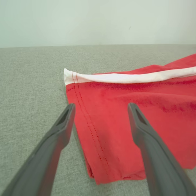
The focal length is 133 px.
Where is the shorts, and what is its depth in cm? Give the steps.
Location: (157, 109)
Opposite edges: (165, 64), (189, 169)
Size in pixels = √((189 − 165)² + (169 − 64)²) = 108 px
Real size ≈ 14.6 cm
Distance = focal length × real size ÷ size in pixels = 133 × 14.6 ÷ 108 = 18.0 cm
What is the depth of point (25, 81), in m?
0.197
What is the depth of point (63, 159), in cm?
12.8
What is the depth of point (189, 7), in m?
0.522
